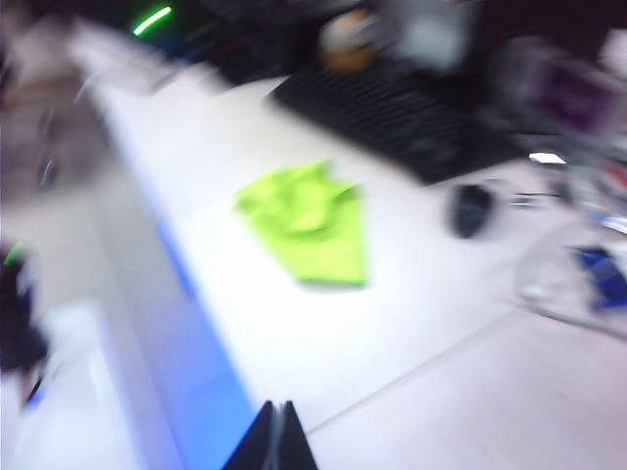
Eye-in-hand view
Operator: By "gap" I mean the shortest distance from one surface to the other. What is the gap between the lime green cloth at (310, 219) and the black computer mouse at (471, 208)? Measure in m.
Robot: 0.12
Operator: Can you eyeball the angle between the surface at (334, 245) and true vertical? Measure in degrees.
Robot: 87
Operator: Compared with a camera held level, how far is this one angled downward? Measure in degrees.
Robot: 47
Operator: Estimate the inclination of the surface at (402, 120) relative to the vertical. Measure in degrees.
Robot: 81
